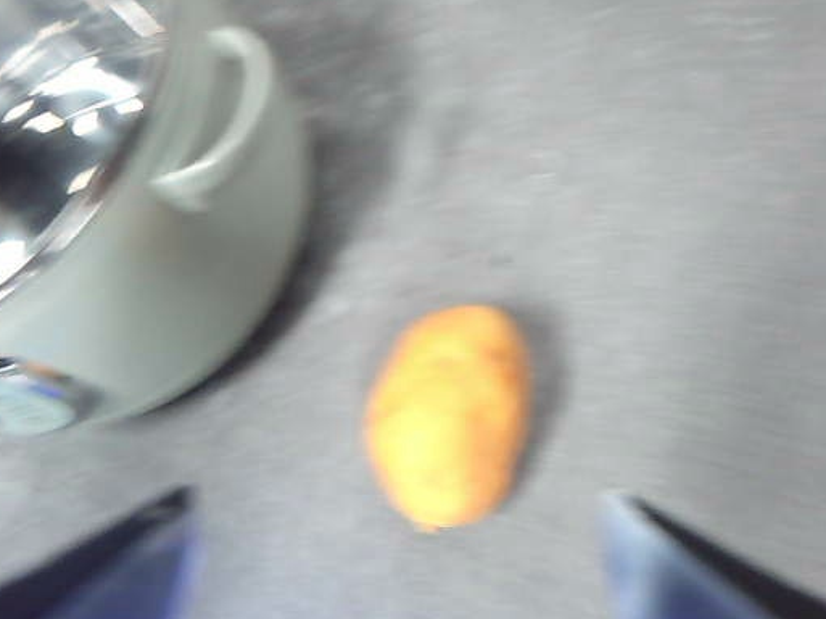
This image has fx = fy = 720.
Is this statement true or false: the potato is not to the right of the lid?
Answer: false
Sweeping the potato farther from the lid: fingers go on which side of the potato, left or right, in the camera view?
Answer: left
